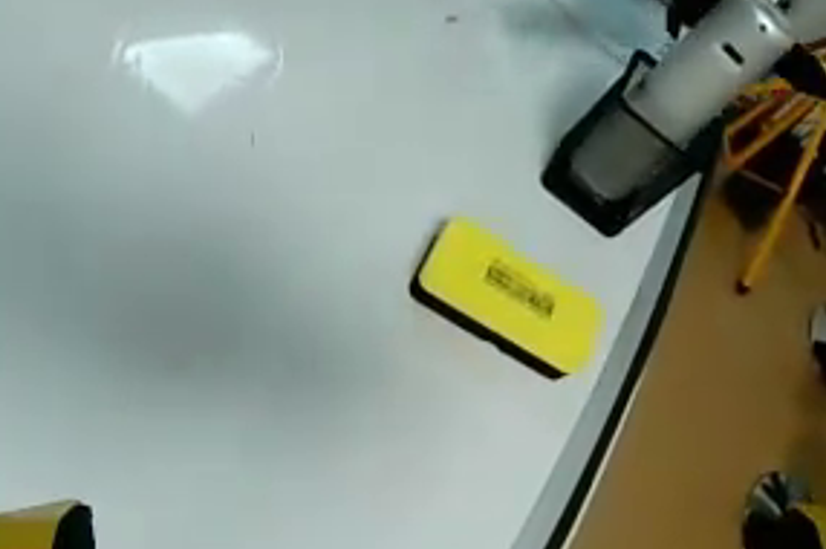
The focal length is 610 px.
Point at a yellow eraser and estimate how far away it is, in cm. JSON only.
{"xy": [475, 281], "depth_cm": 33.4}
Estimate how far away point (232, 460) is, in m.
0.262
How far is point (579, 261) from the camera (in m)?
0.409
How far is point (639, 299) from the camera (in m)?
0.417
